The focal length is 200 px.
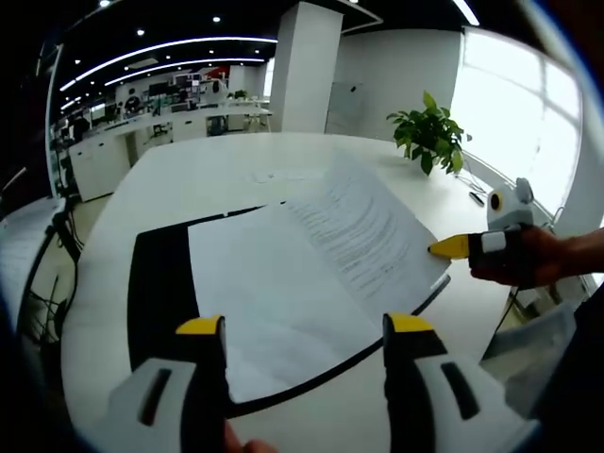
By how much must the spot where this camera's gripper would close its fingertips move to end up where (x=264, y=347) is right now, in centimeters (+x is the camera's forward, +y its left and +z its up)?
(6.2, 4.5, -6.9)

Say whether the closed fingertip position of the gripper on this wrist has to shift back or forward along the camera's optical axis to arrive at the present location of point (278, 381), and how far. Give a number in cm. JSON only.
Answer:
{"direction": "forward", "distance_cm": 3.4}

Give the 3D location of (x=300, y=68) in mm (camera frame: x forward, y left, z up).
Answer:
(2106, 52, 2176)

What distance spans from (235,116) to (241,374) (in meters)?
5.110

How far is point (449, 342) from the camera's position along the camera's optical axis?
188 millimetres

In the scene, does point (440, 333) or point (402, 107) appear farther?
point (402, 107)

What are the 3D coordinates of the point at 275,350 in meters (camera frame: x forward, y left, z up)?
(0.177, 0.030, -0.129)

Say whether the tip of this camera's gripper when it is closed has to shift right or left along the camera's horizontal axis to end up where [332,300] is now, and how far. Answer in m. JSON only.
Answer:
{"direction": "right", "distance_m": 0.032}

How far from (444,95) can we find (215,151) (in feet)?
8.550

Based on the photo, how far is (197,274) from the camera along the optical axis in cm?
24.1

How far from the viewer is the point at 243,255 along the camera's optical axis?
28.0 cm

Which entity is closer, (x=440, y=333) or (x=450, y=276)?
(x=440, y=333)

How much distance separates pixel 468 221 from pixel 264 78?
7506 mm

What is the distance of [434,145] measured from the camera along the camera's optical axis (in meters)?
0.655

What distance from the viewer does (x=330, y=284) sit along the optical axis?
252 mm

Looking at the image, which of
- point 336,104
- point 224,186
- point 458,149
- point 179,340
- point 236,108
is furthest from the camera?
point 336,104

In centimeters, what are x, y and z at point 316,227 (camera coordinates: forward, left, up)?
(34.4, -2.1, -0.3)

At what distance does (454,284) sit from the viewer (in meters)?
0.276

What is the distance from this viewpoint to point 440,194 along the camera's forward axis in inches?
24.46

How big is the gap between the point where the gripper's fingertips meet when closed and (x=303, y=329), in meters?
0.101

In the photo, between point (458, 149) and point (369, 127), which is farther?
point (369, 127)

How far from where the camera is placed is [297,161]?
629mm

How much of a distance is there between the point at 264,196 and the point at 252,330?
0.972ft

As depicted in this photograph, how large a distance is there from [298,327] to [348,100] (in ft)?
11.700

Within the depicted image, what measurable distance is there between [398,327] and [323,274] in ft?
0.605

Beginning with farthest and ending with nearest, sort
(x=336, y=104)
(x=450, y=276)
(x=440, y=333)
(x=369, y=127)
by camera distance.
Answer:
(x=336, y=104) > (x=369, y=127) > (x=450, y=276) > (x=440, y=333)

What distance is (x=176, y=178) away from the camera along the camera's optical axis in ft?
1.512
